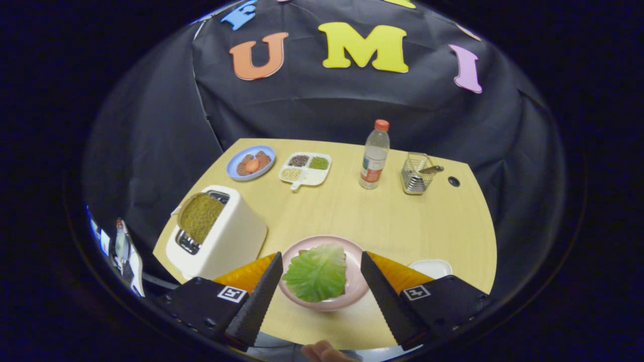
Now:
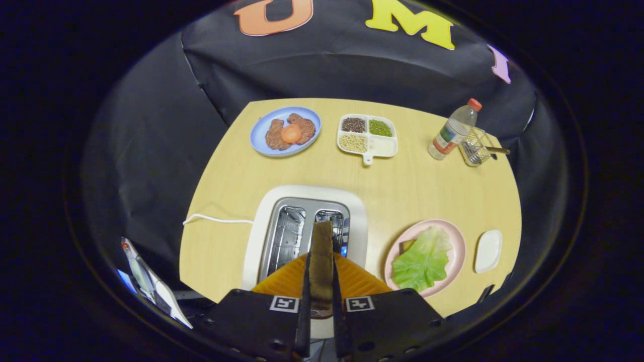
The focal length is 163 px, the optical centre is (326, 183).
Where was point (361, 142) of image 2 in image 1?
[297, 174]
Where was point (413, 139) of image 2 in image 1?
[348, 171]
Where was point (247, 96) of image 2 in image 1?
[241, 133]
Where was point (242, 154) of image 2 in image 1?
[221, 176]
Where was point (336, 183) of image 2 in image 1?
[268, 202]
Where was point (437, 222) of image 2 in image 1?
[336, 239]
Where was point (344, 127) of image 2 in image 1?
[290, 163]
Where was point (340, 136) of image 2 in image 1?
[284, 169]
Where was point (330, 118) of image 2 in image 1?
[285, 155]
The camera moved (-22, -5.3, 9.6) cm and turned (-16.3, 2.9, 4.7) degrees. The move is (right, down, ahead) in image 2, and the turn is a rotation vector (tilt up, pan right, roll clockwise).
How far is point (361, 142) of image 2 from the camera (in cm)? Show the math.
In image 1: (297, 174)
Lens distortion: too large to triangulate
Depth by eye ≈ 39.2 cm
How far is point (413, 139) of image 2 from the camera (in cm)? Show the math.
In image 1: (348, 171)
Lens distortion: too large to triangulate
Depth by eye ≈ 41.9 cm
